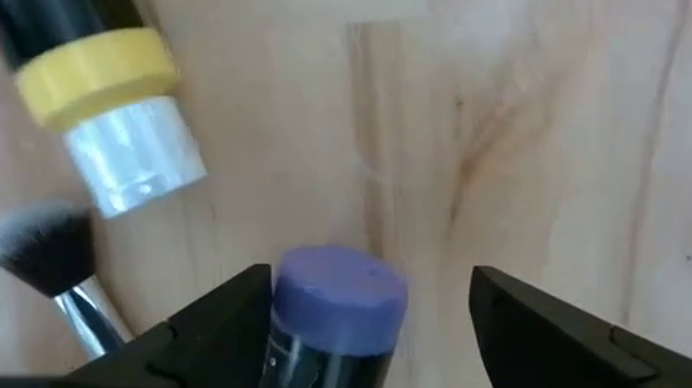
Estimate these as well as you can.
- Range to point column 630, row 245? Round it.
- 13 cm
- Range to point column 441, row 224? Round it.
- 13 cm
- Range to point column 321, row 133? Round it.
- 13 cm
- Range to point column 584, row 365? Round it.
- 7 cm
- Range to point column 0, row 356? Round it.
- 14 cm
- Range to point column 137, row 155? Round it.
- 10 cm
